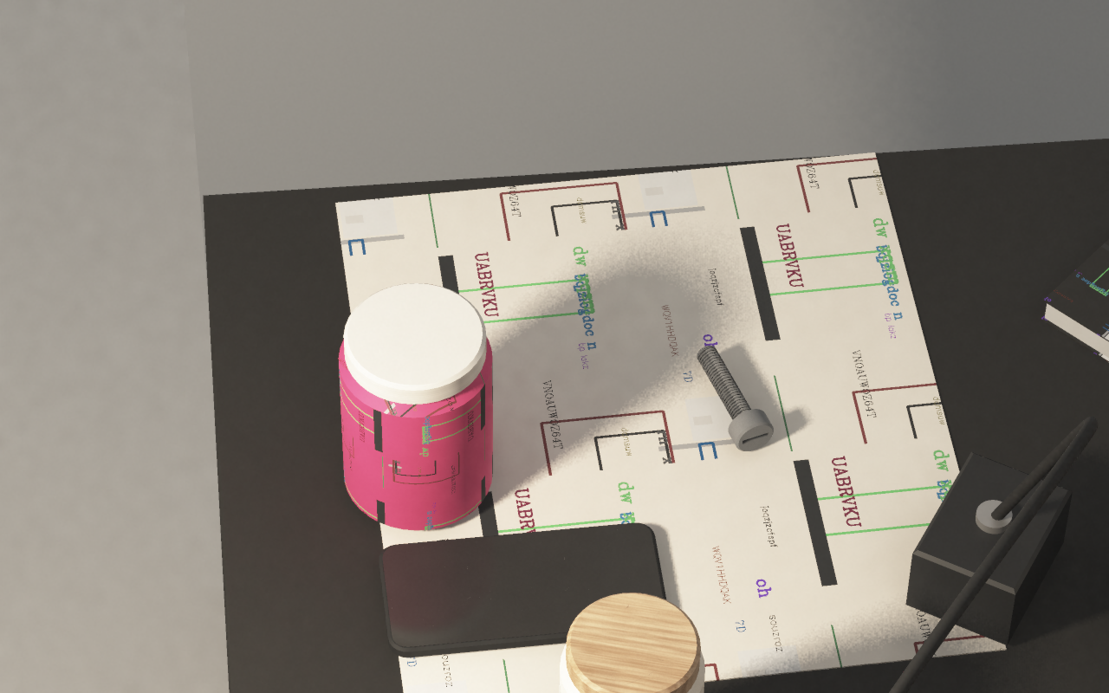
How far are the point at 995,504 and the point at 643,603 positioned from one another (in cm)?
23.3

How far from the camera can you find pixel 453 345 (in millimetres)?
2046

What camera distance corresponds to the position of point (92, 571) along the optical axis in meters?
3.186

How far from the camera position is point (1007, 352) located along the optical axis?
7.241 feet

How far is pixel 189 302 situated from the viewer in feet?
11.082

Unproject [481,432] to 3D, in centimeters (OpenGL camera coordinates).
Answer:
(-3.9, -4.5, -207.9)

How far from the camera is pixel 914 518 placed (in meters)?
2.127

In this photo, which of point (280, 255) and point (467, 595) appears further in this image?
point (280, 255)

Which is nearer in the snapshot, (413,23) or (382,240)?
(382,240)

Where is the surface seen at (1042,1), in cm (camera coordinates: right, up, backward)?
(33.9, 24.0, -273.8)

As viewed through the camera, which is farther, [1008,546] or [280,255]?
[280,255]

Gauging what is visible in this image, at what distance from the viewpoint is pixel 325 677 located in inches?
80.88

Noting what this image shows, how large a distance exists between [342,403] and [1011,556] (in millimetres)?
359

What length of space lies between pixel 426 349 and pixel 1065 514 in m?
0.350

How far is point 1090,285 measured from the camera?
2218 mm

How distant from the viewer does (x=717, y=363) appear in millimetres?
2176

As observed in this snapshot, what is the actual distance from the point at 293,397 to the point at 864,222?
35.0 centimetres

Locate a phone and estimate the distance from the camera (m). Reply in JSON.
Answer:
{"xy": [509, 586], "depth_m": 2.084}
